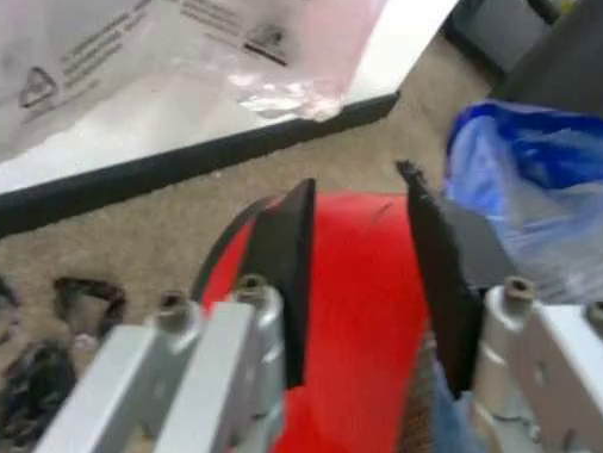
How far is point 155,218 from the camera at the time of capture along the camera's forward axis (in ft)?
1.587

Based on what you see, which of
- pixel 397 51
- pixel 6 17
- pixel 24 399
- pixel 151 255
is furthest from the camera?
pixel 397 51

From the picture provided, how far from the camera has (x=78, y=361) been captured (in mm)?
393

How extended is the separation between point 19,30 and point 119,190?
0.919ft

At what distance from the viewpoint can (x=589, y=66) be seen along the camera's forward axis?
58.9 centimetres

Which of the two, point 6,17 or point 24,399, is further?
point 24,399

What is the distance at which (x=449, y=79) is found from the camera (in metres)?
0.967

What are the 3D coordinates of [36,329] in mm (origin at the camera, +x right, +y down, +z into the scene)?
(-251, 73, 387)

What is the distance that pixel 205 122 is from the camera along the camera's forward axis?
1.509 ft

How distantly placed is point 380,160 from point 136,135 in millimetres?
441

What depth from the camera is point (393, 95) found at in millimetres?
722

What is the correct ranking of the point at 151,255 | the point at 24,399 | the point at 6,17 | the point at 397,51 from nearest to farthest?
1. the point at 6,17
2. the point at 24,399
3. the point at 151,255
4. the point at 397,51

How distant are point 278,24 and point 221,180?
26.6cm

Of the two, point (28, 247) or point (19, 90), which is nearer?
point (19, 90)

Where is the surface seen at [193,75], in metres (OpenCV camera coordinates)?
(-0.090, -0.096, 0.330)

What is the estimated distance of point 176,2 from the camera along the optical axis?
0.913 ft

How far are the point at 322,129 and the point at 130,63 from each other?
401 mm

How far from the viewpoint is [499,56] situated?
3.404 ft

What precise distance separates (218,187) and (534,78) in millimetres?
577

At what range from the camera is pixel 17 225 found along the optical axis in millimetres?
396

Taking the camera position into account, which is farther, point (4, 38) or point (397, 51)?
point (397, 51)

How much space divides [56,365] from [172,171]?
19.4cm

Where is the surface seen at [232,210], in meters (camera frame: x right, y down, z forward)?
(-0.092, -0.017, 0.536)
